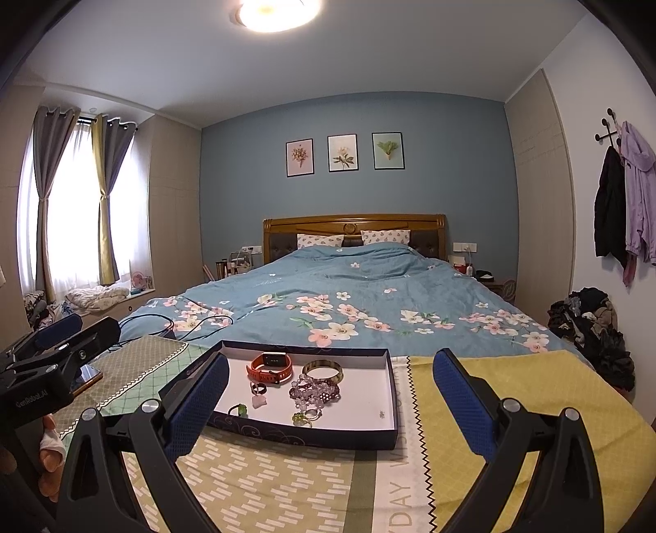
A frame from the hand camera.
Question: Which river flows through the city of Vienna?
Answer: The Danube

Question: Which one is less deep in the scene, the spot at (282, 481) or the shallow dark-blue box @ (303, 436)?
Answer: the spot at (282, 481)

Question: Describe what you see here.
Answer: A bedroom with a large bed under a floral blue cover, with a shallow box of bracelets and other small accessories at its near end and black gripper jaws with blue pads in front.

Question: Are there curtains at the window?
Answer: Yes, curtains hang on both sides of the window.

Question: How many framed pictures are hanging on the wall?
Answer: Three pictures

Question: Distance of the spot at (466, 245) from the lens? Roughly is fine.
Answer: 2216mm

Question: Find the depth of the pink charm @ (260, 401). Roughly is fine.
Answer: 306mm

